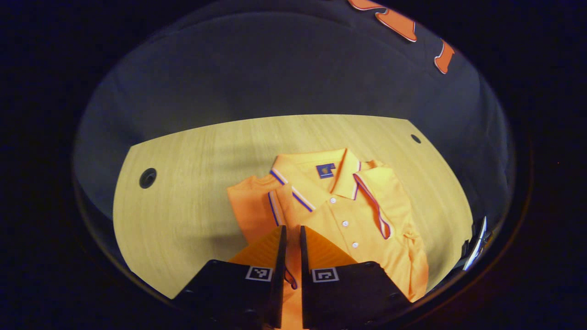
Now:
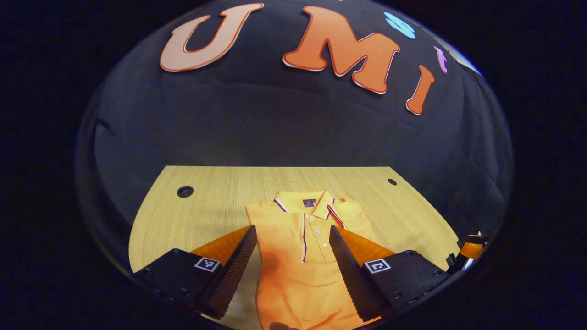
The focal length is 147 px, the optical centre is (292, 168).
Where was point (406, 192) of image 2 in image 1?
[430, 153]
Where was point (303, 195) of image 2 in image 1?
[316, 158]
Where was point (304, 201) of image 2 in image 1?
[318, 169]
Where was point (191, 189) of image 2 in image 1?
[154, 172]
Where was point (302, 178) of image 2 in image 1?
[310, 131]
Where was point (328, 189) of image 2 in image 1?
[348, 146]
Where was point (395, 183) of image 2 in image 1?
[419, 141]
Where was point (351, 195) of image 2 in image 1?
[377, 154]
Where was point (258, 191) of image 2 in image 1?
[244, 157]
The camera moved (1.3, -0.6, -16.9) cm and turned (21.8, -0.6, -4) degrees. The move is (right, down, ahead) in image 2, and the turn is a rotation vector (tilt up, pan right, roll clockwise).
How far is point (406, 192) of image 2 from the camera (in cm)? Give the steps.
Match in image 1: (430, 153)
Lens distortion: too large to triangulate
Depth ~ 54.0 cm
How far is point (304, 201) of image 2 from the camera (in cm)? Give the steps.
Match in image 1: (318, 169)
Lens distortion: too large to triangulate
Depth ~ 41.3 cm
